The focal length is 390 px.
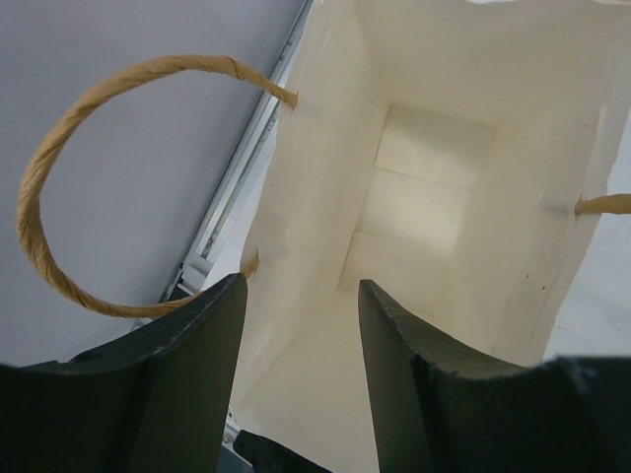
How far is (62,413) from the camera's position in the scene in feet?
0.161

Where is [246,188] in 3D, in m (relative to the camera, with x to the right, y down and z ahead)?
(-0.081, -0.064, 0.475)

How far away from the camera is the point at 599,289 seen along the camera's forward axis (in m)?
0.370

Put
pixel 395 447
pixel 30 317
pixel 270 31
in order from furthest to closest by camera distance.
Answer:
pixel 270 31, pixel 30 317, pixel 395 447

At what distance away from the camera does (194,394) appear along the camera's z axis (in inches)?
3.57

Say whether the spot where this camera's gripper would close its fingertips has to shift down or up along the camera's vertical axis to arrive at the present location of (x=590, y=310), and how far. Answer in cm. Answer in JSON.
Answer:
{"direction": "down", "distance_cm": 5.1}

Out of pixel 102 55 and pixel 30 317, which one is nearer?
pixel 102 55

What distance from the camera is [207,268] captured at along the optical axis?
49.6 cm

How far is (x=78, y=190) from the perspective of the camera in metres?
0.311

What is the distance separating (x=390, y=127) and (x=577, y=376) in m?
0.401

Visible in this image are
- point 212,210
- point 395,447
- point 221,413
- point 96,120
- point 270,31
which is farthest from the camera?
point 212,210

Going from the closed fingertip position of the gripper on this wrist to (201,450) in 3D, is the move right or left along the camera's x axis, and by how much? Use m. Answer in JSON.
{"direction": "left", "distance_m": 0.023}

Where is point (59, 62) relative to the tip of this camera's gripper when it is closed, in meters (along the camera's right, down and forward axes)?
(-0.156, -0.130, 0.094)

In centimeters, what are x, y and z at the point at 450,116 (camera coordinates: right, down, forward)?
(13.8, -12.6, 39.1)

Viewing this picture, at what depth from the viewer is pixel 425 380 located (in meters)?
0.060

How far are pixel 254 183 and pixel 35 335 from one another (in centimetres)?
27.1

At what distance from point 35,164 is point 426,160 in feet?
1.221

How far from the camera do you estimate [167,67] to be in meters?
0.090

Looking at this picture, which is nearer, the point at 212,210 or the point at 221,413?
the point at 221,413

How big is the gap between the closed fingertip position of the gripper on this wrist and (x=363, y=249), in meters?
0.283

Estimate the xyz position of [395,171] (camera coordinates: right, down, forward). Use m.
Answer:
(0.087, -0.073, 0.410)

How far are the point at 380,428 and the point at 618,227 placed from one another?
381 millimetres

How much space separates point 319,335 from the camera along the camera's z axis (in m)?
0.433

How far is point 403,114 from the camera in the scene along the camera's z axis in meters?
0.402

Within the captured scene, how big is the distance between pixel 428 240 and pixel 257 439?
1.040ft

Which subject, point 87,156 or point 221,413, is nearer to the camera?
point 221,413

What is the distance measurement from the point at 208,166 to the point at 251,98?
3.85 inches
